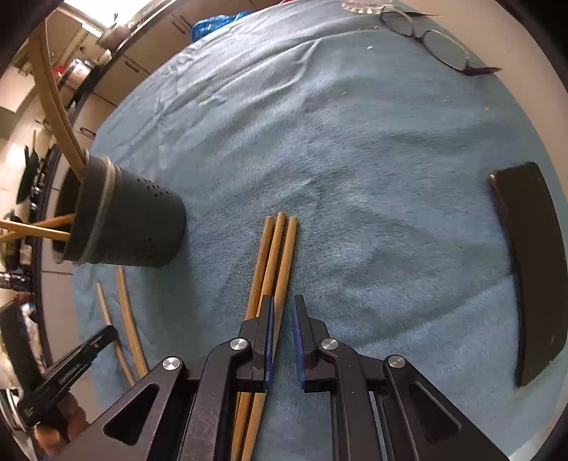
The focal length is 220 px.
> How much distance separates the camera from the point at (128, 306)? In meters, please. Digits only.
0.189
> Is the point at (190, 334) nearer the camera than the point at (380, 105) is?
No.
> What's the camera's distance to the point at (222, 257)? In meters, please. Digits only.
0.155
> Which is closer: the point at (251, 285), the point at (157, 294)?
point at (251, 285)
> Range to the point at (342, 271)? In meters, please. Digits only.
0.125
